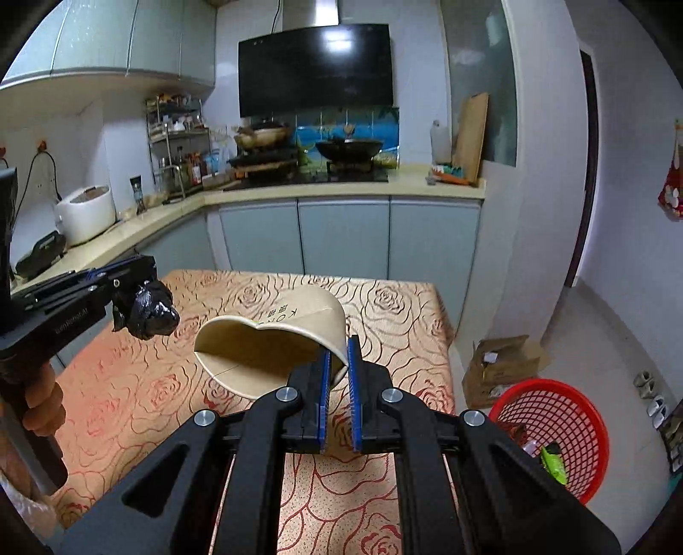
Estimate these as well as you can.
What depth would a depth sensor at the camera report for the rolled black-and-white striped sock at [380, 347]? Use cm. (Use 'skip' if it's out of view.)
skip
